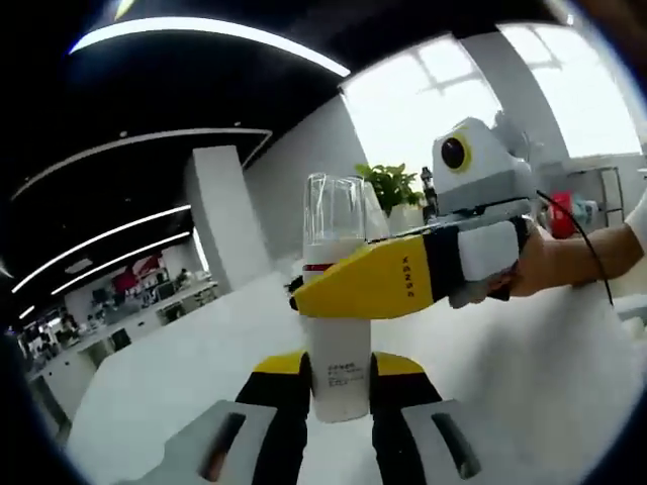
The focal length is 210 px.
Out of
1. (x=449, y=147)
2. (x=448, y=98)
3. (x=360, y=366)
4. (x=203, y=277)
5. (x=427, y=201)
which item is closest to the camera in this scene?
(x=360, y=366)

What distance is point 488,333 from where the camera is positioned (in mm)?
164

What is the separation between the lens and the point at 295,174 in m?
3.034

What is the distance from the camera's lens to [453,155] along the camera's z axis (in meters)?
0.122

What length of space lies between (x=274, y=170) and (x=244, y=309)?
3.213 m

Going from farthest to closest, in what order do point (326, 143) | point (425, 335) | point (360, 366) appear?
point (326, 143) > point (425, 335) > point (360, 366)

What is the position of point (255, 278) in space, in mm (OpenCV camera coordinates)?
(-1069, 309, 2738)

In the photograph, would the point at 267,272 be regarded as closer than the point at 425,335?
No

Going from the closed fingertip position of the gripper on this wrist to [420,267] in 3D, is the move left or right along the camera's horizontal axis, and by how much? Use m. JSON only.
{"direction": "right", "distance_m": 0.033}

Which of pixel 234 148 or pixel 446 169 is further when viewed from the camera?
pixel 234 148

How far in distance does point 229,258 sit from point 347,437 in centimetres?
274.0

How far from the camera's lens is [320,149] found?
2.636 meters

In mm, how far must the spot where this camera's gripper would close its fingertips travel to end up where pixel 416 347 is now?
126

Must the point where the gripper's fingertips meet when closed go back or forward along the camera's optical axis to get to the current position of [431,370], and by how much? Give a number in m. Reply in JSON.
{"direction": "forward", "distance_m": 0.034}

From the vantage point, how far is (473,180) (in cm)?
11.4

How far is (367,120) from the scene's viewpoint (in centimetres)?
217.0

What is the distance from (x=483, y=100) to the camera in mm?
1343

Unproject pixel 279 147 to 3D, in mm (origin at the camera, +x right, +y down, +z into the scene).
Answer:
(-888, -1749, 3057)

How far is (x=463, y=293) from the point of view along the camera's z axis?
0.277 ft

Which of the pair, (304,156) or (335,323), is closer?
(335,323)

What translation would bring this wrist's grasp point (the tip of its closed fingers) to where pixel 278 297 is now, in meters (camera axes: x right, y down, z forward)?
(-0.160, 0.072, 0.474)

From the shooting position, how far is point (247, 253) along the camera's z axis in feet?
8.871

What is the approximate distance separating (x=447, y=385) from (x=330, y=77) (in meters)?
3.178

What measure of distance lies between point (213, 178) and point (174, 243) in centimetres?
283.3

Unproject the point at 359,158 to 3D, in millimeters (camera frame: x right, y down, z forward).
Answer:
(297, -1168, 2372)

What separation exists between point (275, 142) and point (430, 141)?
94.82 inches

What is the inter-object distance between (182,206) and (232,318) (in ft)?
15.000
